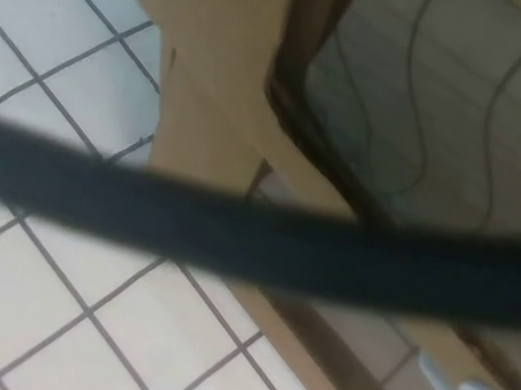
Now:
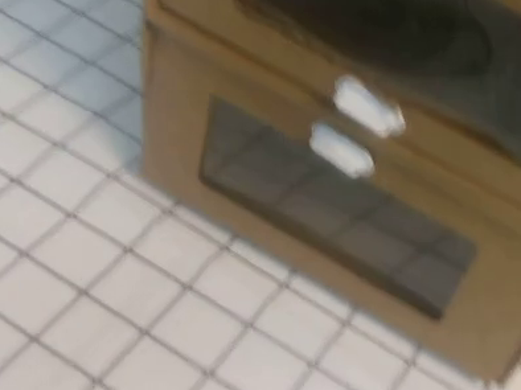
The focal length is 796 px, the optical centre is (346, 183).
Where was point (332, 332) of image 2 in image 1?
out of view
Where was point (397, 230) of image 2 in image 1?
out of view
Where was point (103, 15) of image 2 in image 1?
out of view
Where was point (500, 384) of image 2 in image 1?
out of view
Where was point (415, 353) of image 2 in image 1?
out of view
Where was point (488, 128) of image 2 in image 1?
out of view
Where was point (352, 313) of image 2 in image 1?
out of view
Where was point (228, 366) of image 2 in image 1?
out of view
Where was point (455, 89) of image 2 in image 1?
out of view
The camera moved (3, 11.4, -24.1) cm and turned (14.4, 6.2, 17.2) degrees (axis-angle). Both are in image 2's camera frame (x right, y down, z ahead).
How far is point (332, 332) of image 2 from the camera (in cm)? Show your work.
In image 1: out of view, so can't triangulate
Estimated depth: about 50.4 cm
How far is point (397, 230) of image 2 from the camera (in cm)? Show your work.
In image 1: out of view, so can't triangulate
Estimated depth: about 45.0 cm
